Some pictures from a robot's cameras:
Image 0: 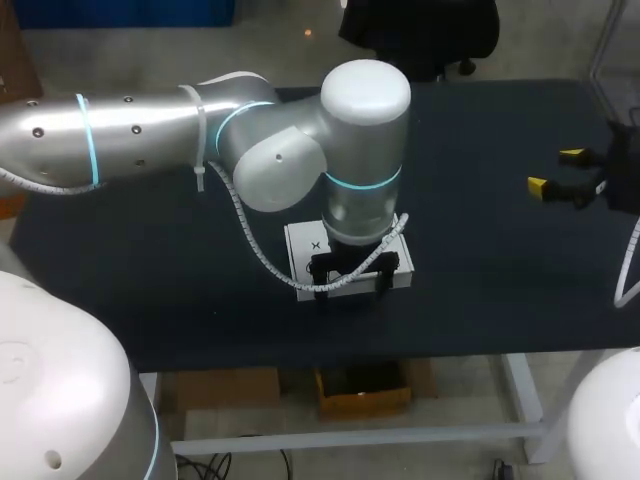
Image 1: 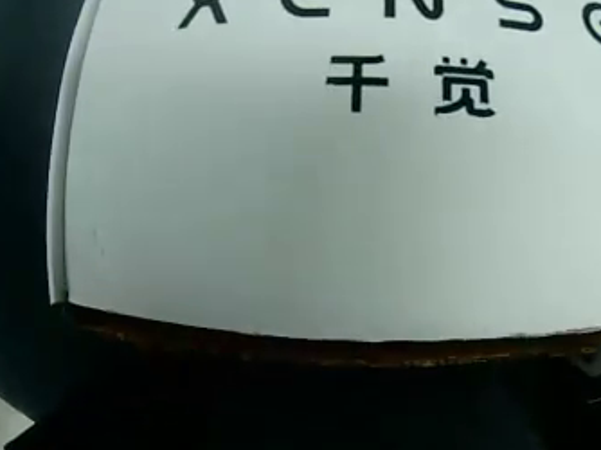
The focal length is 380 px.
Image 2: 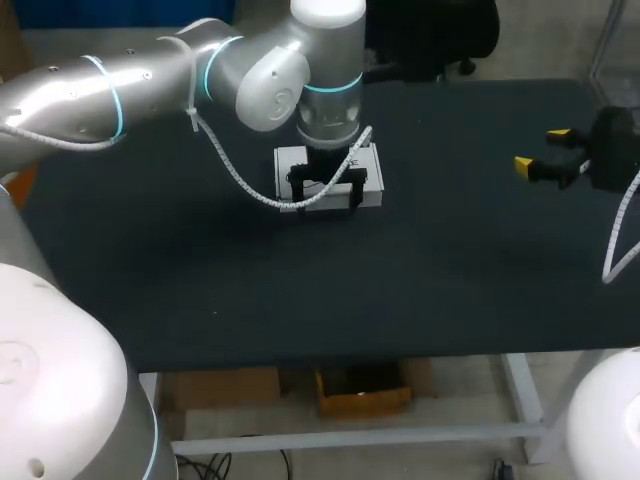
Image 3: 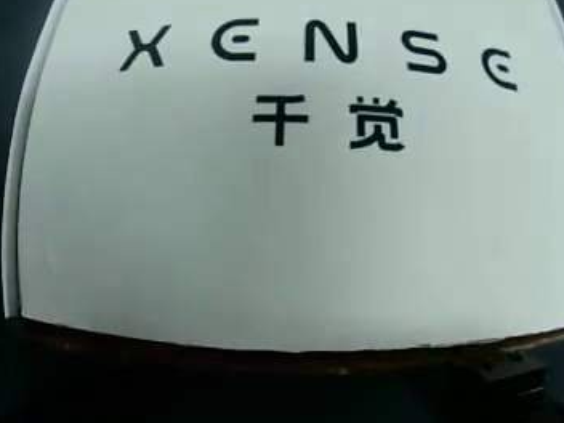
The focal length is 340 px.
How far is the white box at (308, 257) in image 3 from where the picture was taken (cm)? 8.6 cm
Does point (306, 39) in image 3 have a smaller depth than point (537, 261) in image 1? no
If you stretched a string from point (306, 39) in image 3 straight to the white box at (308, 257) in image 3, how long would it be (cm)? 6.4 cm
